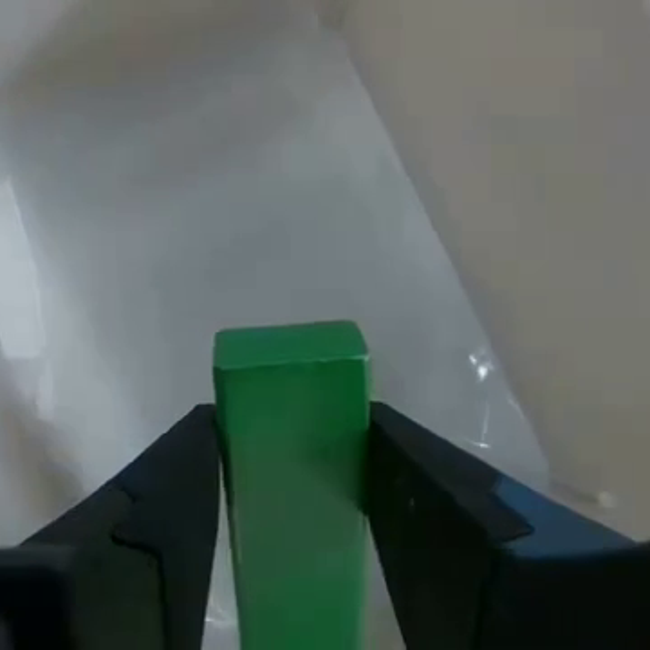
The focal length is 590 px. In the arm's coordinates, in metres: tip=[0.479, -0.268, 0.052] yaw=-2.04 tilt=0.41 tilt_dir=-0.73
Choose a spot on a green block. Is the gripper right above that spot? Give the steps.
Green block: at (289, 425)
Spot straight below the gripper: (296, 426)
Offset right in the image ≈ -0.004 m
Offset up in the image ≈ 0.001 m
Image right, in the arm's axes = (cos(yaw), sin(yaw)) = (cos(-2.04), sin(-2.04)) = (-0.452, -0.892)
Image up, in the arm's axes = (-sin(yaw), cos(yaw)) = (0.892, -0.452)
Move = offset right × image right + offset up × image up = -0.004 × (-0.452, -0.892) + 0.001 × (0.892, -0.452) = (0.003, 0.003) m
New position = tip + move = (0.479, -0.268) + (0.003, 0.003) = (0.482, -0.265) m
Distance to move = √(0.003² + 0.003²) = 0.004 m
Lined up (within 0.02 m)? 0.004 < 0.02, so yes
